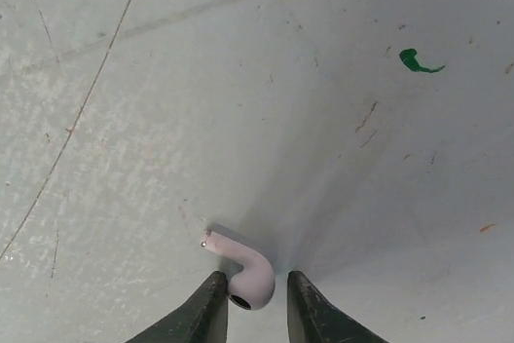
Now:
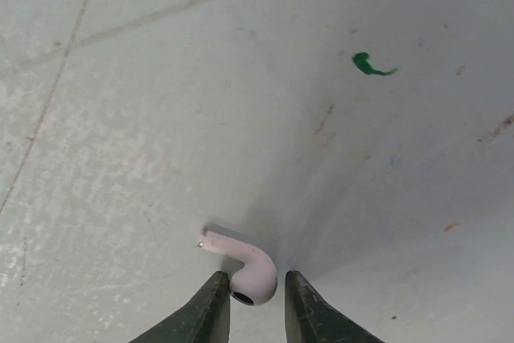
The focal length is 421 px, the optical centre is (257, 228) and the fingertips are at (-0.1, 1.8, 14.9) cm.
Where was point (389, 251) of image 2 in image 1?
[423, 251]
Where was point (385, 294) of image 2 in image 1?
[416, 294]
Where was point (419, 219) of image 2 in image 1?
[455, 219]
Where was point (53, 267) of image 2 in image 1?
[83, 260]
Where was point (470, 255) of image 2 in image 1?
[505, 257]
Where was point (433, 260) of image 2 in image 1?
[467, 261]
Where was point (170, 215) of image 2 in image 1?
[205, 211]
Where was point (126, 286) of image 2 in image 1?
[155, 281]
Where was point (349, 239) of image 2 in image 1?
[384, 237]
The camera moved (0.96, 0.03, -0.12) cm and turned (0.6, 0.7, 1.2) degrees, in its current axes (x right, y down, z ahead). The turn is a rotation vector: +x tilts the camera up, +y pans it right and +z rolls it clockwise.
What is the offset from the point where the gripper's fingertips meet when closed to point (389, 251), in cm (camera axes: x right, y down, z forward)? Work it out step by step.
Same point in image 1: (423, 251)
Lens distortion: small
Without the rotation = (423, 251) rotated by (-0.6, -0.7, -1.2) degrees = (418, 252)
Parallax in x = 418 - 389 = 29 px
Pixels from centre = 418 - 257 = 161 px
Depth = (focal length * move right - pixels from centre * move ahead) / parallax = (421 * 0.96 - 161 * (-0.12)) / 29 = (404.16 - (-19.32)) / 29 = 423.48 / 29 = 14.6 cm
Right of the camera = (x - centre x) * depth / focal length = (389 - 257) * 14.6 / 421 = 4.6 cm
Down from the camera = (y - centre y) * depth / focal length = (251 - 228) * 14.6 / 421 = 0.8 cm
From the fingertips = (right, down, depth) - fingertips = (4.6, 0.8, 14.6) - (-0.1, 1.8, 14.9) = (4.7, -1.0, -0.3) cm
Would closing now pinch that exact spot? maybe
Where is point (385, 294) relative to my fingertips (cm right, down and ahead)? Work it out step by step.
Same point in image 1: (416, 294)
Lens distortion: small
Without the rotation = (416, 294) rotated by (-0.6, -0.7, -1.2) degrees = (412, 295)
Parallax in x = 412 - 385 = 27 px
Pixels from centre = 412 - 257 = 155 px
Depth = (focal length * move right - pixels from centre * move ahead) / parallax = (421 * 0.96 - 155 * (-0.12)) / 27 = (404.16 - (-18.6)) / 27 = 422.76 / 27 = 15.7 cm
Right of the camera = (x - centre x) * depth / focal length = (385 - 257) * 15.7 / 421 = 4.8 cm
Down from the camera = (y - centre y) * depth / focal length = (294 - 228) * 15.7 / 421 = 2.5 cm
From the fingertips = (right, down, depth) - fingertips = (4.8, 2.5, 15.7) - (-0.1, 1.8, 14.9) = (4.9, 0.7, 0.8) cm
Would closing now pinch that exact spot? maybe
